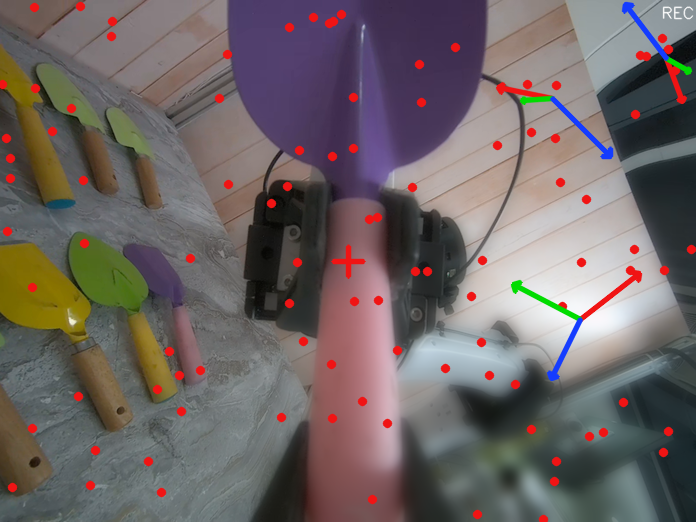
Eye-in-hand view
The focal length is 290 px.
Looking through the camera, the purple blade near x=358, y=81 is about 9.6cm away.
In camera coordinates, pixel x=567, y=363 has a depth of 71.0cm.
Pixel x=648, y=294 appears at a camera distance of 67.3cm.
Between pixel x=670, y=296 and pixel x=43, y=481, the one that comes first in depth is pixel x=43, y=481.
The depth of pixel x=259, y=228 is 18.6cm.
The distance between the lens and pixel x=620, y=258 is 67.0cm.
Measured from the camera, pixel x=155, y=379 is 34.1cm away.
